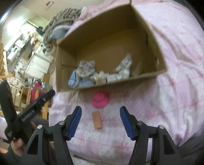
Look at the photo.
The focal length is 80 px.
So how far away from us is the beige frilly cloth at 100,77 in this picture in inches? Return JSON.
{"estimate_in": 8.4}
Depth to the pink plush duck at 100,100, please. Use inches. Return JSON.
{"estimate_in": 7.8}
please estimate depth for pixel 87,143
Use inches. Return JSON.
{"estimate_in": 7.1}
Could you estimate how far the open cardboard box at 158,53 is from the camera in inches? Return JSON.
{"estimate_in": 3.9}
